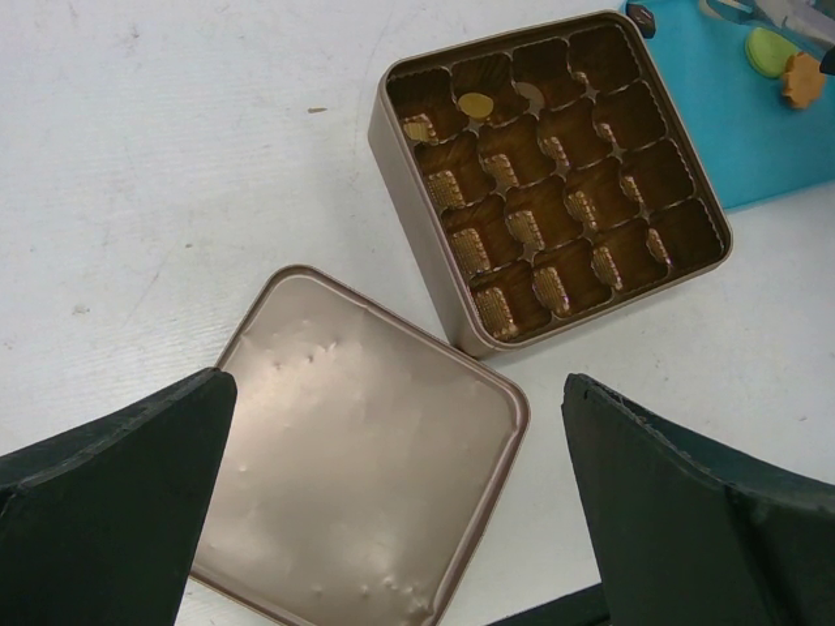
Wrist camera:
To reach the tin lid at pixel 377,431, the teal plastic tray at pixel 776,149 would have to move horizontally in the image, toward the left.
Along the image's vertical axis, the tin lid is displaced from the teal plastic tray at pixel 776,149 in this direction: down.
